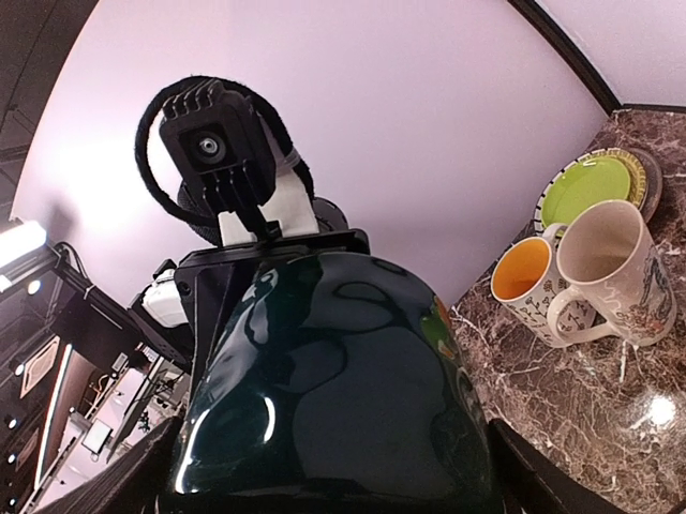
Q1. What depth would a depth sensor at the camera report for the cup located at 332,396 in cm?
A1. 6.6 centimeters

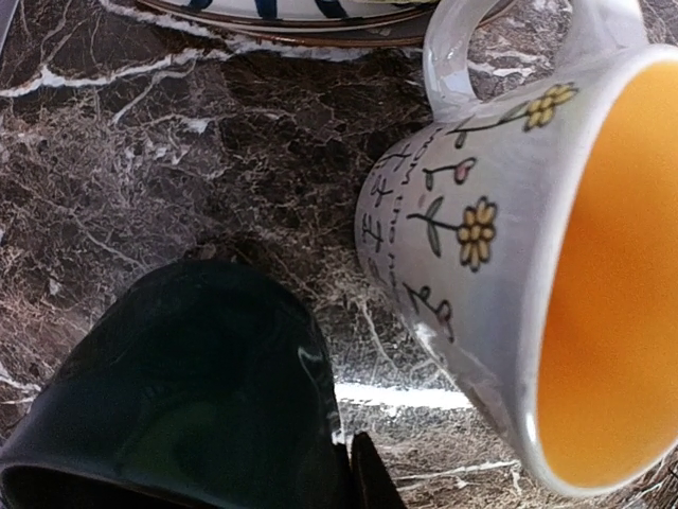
Q2. What depth would a depth sensor at the camera report for the small dark green cup located at 181,393 in cm?
A2. 5.7 centimeters

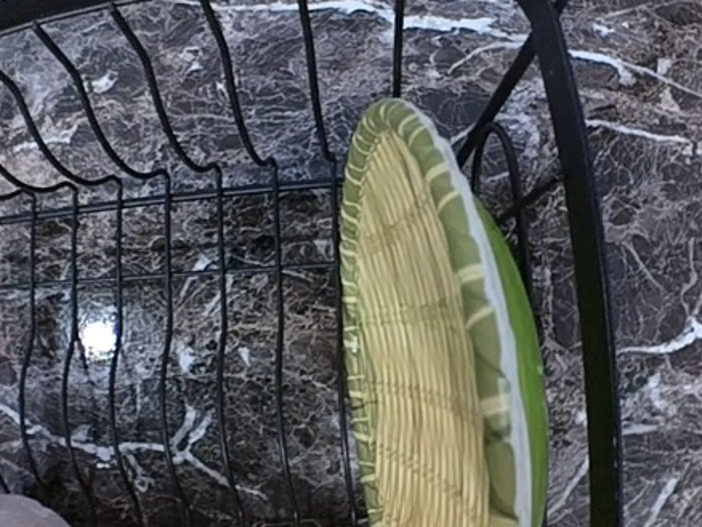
Q3. What depth would a depth sensor at the camera report for the lime-green plate located at 433,410 in cm?
A3. 17.0 centimeters

